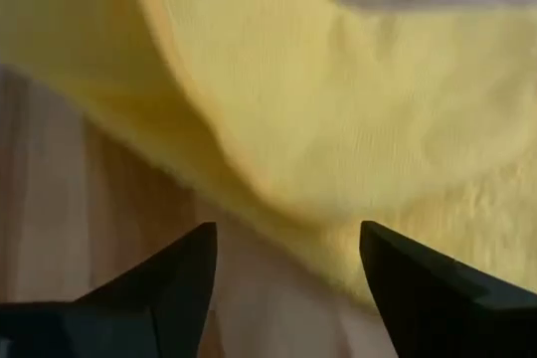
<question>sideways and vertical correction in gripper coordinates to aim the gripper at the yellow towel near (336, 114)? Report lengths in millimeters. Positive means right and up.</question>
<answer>25, 31</answer>
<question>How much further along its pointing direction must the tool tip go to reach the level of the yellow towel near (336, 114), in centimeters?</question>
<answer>5.6</answer>
